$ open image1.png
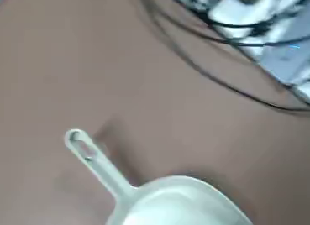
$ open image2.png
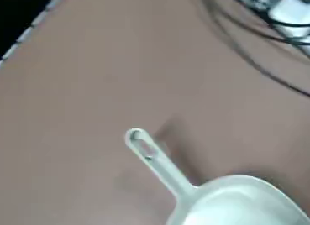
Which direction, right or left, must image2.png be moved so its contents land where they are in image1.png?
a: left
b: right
a

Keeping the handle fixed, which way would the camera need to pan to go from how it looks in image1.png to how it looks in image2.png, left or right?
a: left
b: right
a

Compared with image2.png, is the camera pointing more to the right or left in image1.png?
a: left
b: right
b

